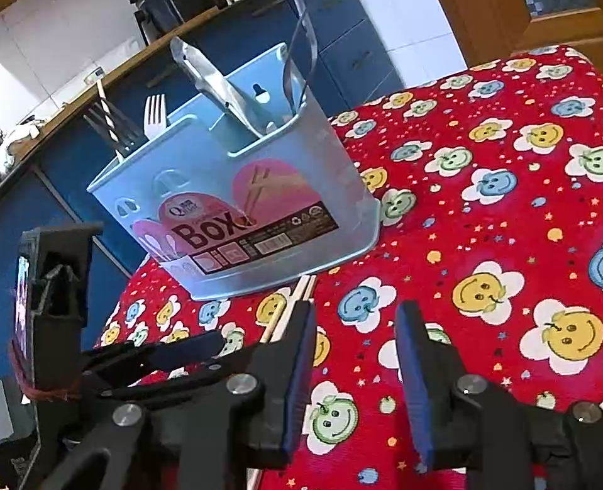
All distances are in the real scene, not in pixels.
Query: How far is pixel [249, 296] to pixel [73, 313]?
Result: 177 millimeters.
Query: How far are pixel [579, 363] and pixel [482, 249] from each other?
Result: 94 millimeters.
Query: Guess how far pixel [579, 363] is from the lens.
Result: 126 millimeters.
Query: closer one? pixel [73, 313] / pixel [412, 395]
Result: Pixel [412, 395].
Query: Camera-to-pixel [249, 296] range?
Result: 306 millimeters.
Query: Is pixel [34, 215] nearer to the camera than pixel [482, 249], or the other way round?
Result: Pixel [482, 249].
